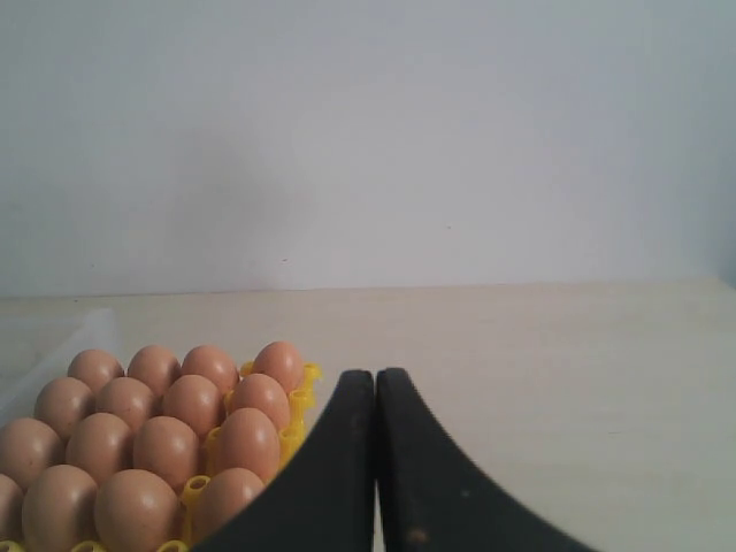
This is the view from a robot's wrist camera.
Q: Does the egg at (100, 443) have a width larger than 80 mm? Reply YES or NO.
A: NO.
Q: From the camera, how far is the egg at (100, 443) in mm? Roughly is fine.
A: 346
